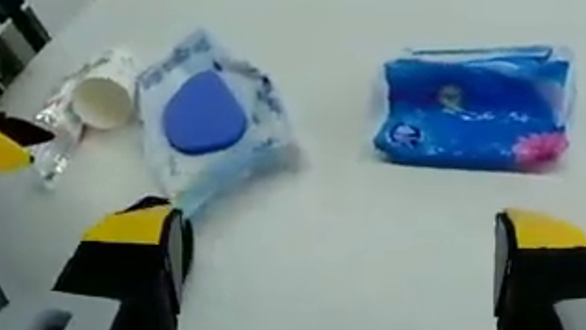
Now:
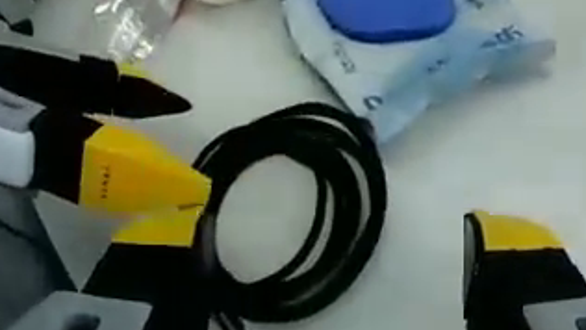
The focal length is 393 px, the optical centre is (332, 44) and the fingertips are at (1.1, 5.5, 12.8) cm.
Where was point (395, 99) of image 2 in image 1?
[196, 191]
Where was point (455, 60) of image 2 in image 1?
[233, 164]
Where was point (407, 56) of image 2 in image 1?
[208, 163]
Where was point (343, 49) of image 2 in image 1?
[174, 160]
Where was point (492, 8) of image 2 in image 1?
[265, 123]
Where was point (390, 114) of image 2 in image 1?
[186, 201]
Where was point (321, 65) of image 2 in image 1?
[159, 172]
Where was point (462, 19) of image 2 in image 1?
[248, 133]
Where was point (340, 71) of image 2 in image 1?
[169, 175]
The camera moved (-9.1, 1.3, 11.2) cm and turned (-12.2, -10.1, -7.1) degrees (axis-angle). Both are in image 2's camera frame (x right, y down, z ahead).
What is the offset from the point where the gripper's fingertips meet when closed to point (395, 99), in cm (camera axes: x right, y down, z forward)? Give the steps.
Same point in image 1: (196, 191)
Lens distortion: too large to triangulate
Depth ≈ 17.2 cm
Right of the camera = (x - centre x) · depth / focal length = (395 - 332) · 17.2 / 393 = 2.8 cm
Down from the camera = (y - centre y) · depth / focal length = (99 - 44) · 17.2 / 393 = 2.4 cm
From the fingertips = (right, down, depth) - fingertips = (2.8, 2.4, 17.2) - (1.1, 5.5, 12.8) = (1.7, -3.1, 4.4) cm
Between the fingers? no
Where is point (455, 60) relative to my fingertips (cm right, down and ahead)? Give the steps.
Same point in image 1: (233, 164)
Lens distortion: too large to triangulate
Depth ≈ 17.9 cm
Right of the camera ≈ 5.8 cm
Down from the camera ≈ 0.7 cm
From the fingertips = (right, down, depth) - fingertips = (5.8, 0.7, 17.9) - (1.1, 5.5, 12.8) = (4.7, -4.8, 5.1) cm
Between the fingers? no
